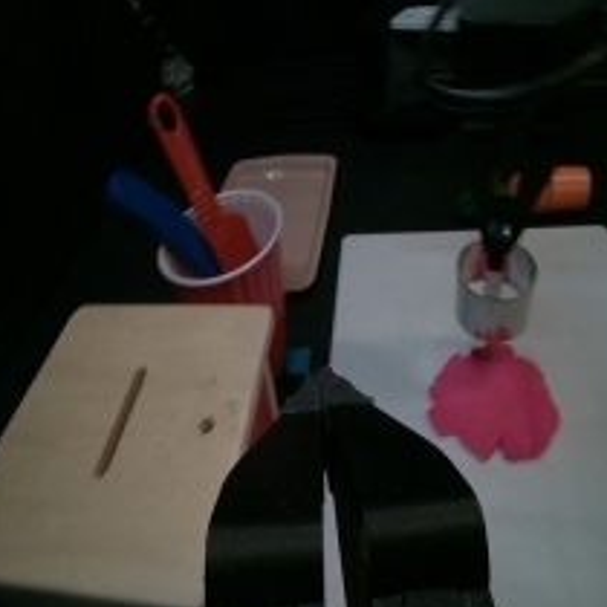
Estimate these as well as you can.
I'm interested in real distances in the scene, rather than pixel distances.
Operator: Based on this photo, what's the distance between point (565, 365) and point (88, 498)?
Robot: around 36.0 cm
Operator: closest to cam between point (88, 498) and point (171, 137)?
Robot: point (88, 498)
Operator: How far is point (18, 342) from point (304, 296)?
Robot: around 32.5 cm
Operator: Give me the range from the camera to point (160, 151).
Robot: around 75.8 cm
